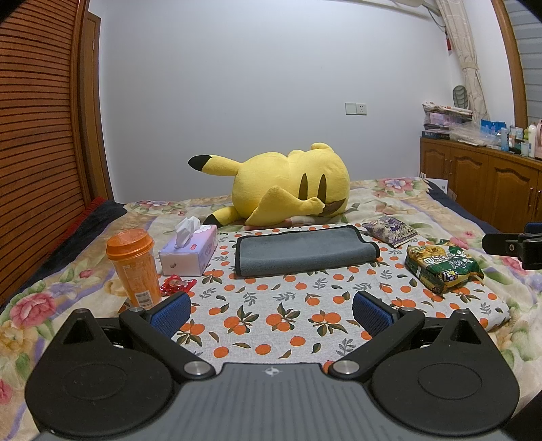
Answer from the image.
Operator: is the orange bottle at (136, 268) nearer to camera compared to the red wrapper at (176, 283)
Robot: Yes.
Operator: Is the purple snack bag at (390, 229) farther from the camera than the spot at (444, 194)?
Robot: No.
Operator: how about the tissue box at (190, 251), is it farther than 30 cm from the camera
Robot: Yes.
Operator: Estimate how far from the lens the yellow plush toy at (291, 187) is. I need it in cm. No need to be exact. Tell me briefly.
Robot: Around 75 cm.
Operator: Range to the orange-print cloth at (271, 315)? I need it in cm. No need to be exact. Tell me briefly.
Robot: Approximately 37 cm.
